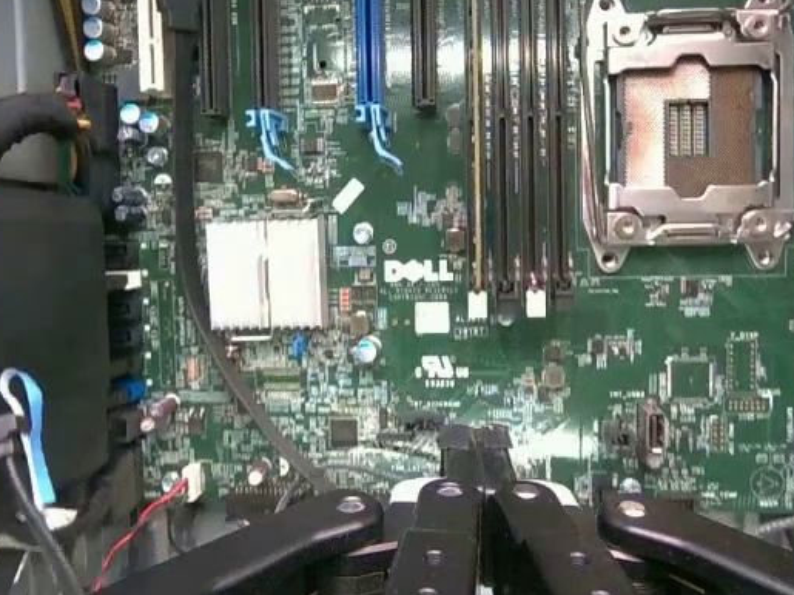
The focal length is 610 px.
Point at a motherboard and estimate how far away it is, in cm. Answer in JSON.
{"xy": [506, 162], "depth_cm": 22.8}
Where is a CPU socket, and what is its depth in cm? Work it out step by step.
Position in the image: (688, 100)
Edge pixels: (685, 10), (690, 244)
Size in the image = sqrt((690 - 685)^2 + (244 - 10)^2) = 234 px
Real size ≈ 8.4 cm
Distance from the camera = focal length * real size / size in the image = 610 * 8.4 / 234 = 21.9 cm
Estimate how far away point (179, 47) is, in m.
0.22
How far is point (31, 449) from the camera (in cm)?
15.4
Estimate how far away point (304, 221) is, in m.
0.23
